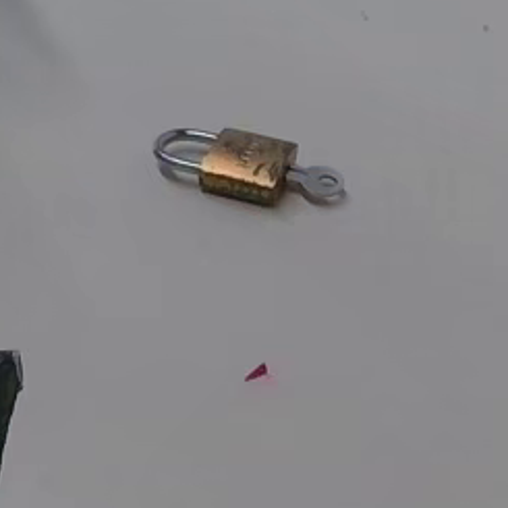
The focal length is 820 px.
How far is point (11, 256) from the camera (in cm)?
22.0
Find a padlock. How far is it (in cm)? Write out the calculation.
Location: (243, 164)
Opposite edges: (156, 147), (343, 187)
Size in the image = √((343 - 156)² + (187 - 147)²) = 191 px
Physical size ≈ 5.9 cm
Distance = focal length × physical size / size in the image = 820 × 5.9 / 191 = 25.3 cm
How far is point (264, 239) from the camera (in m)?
0.23
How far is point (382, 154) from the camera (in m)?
0.26
